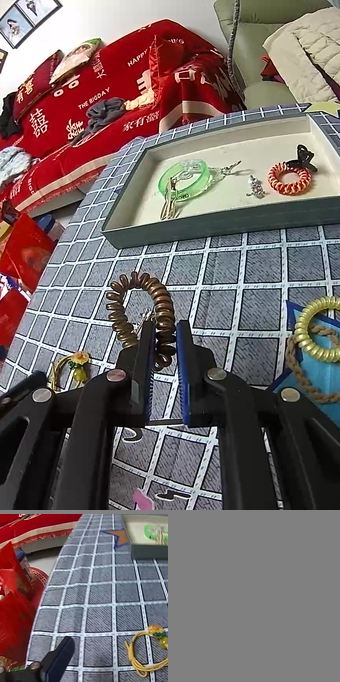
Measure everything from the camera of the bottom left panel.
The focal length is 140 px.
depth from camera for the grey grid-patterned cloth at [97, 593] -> Estimated at 20.2 centimeters.
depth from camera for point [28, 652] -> Estimated at 16.4 centimeters.
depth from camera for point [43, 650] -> Estimated at 16.3 centimeters.
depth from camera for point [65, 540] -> Estimated at 113.3 centimeters.
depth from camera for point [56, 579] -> Estimated at 24.3 centimeters.
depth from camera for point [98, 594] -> Estimated at 20.0 centimeters.
